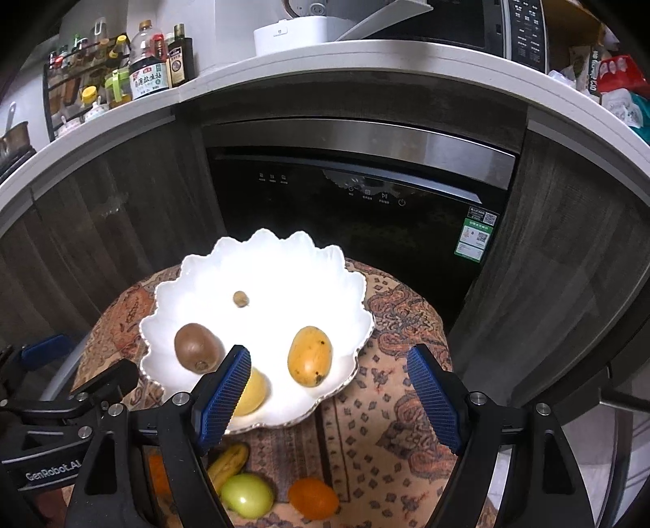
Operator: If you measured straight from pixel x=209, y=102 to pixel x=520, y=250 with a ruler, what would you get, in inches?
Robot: 24.6 in
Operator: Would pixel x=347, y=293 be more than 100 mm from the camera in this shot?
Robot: yes
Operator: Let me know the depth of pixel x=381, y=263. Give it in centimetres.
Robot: 45.1 cm
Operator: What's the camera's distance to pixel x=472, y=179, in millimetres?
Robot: 273 mm
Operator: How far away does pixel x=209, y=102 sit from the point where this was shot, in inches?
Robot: 14.8 in
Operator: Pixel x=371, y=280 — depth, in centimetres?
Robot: 38.4 cm
